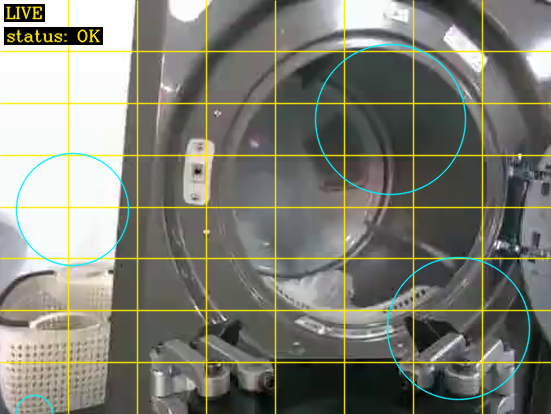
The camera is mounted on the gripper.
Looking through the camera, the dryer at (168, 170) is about 18.7 cm away.
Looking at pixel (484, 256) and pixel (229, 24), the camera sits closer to pixel (229, 24).
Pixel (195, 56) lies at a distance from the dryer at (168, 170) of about 5.7 cm.
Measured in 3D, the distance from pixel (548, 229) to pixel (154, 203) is 21.5 cm.
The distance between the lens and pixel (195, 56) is 18.2 cm.
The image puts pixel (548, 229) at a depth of 19.9 cm.
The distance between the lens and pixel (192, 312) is 19.1 cm.
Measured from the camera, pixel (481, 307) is 21.8 cm away.
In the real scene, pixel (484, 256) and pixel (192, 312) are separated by 17.4 cm, point to point.
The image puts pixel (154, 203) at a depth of 18.6 cm.
